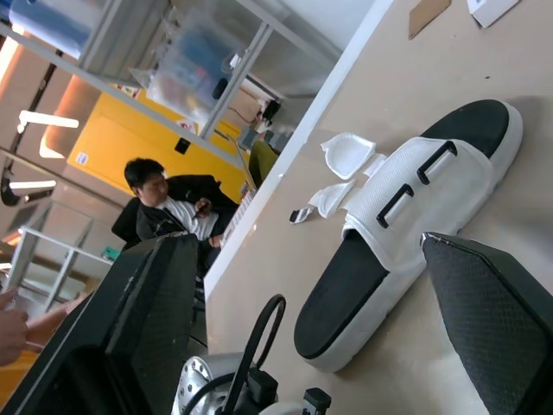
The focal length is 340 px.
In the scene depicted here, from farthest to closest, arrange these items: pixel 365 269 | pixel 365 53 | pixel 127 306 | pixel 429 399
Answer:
pixel 365 53 → pixel 365 269 → pixel 429 399 → pixel 127 306

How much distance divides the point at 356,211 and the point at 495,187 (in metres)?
0.10

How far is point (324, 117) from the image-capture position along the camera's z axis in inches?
25.76

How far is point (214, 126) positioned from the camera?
3.709 ft

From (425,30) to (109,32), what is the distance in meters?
0.95

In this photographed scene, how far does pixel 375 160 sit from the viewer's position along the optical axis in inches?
12.81

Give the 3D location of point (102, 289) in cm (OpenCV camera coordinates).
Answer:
(-3.4, 1.6, 6.6)

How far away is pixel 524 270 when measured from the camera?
7.2cm

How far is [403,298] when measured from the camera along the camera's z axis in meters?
0.27

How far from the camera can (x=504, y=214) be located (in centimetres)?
22.9

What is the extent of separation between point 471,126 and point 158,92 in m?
1.09

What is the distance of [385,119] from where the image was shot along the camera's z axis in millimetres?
432

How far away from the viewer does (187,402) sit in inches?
9.60

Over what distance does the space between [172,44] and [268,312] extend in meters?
1.15

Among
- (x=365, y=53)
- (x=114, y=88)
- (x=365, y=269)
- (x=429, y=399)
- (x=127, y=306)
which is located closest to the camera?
(x=127, y=306)

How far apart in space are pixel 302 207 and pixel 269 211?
15.0 centimetres

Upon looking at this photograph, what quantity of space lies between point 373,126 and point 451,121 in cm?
16.9

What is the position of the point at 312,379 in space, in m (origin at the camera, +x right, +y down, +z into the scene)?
(0.032, 0.155, 0.307)

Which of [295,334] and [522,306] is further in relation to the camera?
[295,334]

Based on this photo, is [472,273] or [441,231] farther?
[441,231]

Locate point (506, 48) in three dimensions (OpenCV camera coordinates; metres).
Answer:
(0.211, -0.148, 0.306)

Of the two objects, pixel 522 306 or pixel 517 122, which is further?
pixel 517 122

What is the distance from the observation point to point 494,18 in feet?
1.10
